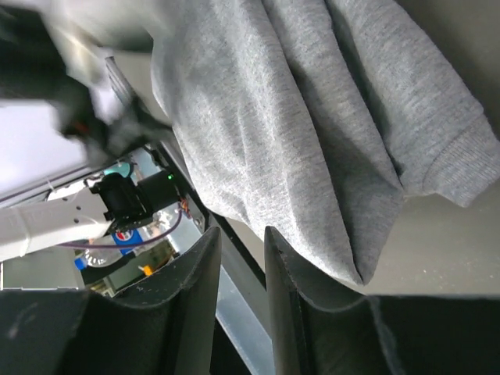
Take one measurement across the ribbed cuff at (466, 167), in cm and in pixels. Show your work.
Physical span ≈ 1.9 cm
Endpoints: (447, 148), (487, 187)
Span in pixels = √((487 − 447)² + (187 − 148)²) = 56 px
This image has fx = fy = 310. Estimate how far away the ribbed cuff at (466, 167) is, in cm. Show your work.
Distance = focal length × physical span ÷ span in pixels = 310 × 1.9 ÷ 56 = 10.5 cm
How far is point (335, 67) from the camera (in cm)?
13.6
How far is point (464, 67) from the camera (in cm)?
11.0
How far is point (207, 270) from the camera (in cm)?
9.2
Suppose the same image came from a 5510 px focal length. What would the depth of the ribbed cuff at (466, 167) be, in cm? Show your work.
Distance = focal length × physical span ÷ span in pixels = 5510 × 1.9 ÷ 56 = 186.9 cm
